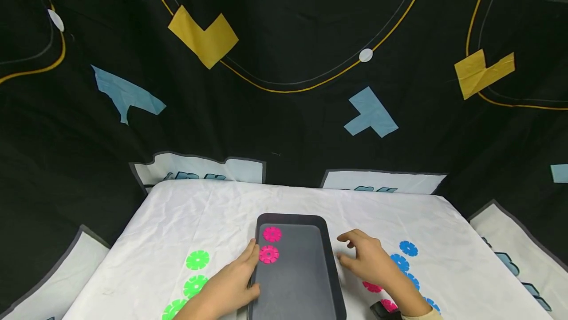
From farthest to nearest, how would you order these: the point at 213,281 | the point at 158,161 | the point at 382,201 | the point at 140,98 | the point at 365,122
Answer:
the point at 382,201 > the point at 158,161 > the point at 365,122 > the point at 140,98 > the point at 213,281

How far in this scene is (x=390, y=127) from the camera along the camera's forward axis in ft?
1.853

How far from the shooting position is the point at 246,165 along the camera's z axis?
0.670m

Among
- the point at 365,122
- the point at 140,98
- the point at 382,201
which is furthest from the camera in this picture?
the point at 382,201

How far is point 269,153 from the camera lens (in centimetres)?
62.5

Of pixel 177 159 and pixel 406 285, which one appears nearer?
pixel 406 285

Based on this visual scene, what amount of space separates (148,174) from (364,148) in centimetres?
63.2

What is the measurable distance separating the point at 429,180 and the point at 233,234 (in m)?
0.668

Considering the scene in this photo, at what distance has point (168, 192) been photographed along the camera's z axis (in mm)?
642

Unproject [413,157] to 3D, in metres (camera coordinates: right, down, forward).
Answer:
(0.371, -0.006, 0.649)

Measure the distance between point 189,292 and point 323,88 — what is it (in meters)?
0.548

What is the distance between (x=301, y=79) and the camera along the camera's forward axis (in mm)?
456

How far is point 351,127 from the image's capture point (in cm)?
57.1

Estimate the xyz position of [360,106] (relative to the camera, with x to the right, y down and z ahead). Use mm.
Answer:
(173, -145, 529)

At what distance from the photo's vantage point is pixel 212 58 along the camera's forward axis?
17.95 inches

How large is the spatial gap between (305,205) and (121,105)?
54.1 cm

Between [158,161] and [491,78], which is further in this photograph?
[158,161]

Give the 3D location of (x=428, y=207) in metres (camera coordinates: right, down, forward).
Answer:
(0.471, 0.183, 0.734)

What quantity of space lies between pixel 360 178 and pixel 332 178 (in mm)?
102

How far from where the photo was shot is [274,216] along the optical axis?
2.010 ft

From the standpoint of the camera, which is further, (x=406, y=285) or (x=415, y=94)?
(x=415, y=94)

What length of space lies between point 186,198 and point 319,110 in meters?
0.468

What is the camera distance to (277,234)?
56.1 centimetres
